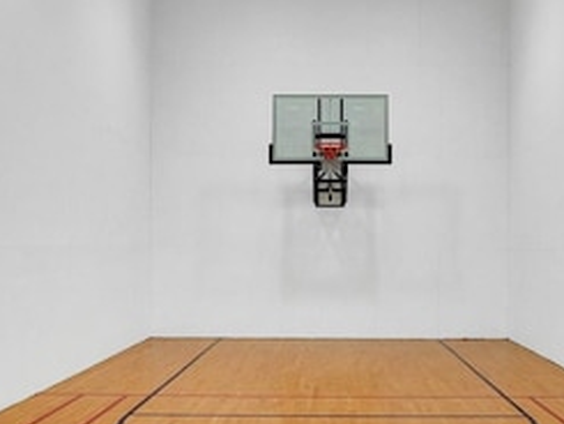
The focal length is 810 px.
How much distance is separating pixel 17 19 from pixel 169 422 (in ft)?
8.34

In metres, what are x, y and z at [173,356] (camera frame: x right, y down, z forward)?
(-0.92, 1.24, 6.92)

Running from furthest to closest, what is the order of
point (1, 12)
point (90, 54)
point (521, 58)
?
point (521, 58), point (90, 54), point (1, 12)

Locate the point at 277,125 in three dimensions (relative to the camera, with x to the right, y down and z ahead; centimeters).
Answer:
(-4, -88, 835)

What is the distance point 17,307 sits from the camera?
486cm

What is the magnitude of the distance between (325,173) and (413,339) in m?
1.91

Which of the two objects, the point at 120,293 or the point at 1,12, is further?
the point at 120,293

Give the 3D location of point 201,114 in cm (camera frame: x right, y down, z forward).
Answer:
(-82, -100, 845)

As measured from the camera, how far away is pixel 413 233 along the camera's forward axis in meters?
8.27

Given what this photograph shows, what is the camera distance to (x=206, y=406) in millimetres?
4625

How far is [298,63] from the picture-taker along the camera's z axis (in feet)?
27.7

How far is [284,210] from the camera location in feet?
27.5

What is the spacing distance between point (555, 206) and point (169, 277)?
13.0 ft

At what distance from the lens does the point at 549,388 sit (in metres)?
5.21

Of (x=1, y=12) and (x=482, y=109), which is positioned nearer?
(x=1, y=12)

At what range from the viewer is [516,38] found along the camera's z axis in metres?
7.94

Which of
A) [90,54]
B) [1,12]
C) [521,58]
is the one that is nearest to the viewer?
[1,12]

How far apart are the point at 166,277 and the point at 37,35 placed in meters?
3.62

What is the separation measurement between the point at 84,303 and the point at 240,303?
243cm

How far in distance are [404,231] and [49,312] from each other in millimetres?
4026

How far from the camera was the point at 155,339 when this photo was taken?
814cm

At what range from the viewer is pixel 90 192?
6392mm
